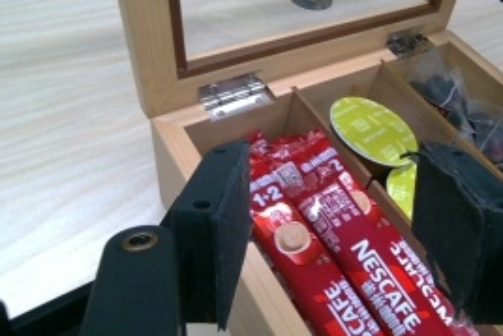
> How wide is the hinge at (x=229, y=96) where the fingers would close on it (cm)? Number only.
2
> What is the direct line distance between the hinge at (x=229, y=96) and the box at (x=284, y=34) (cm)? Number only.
5
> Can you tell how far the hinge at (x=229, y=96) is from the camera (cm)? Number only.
22
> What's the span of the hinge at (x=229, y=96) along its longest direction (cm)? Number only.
4
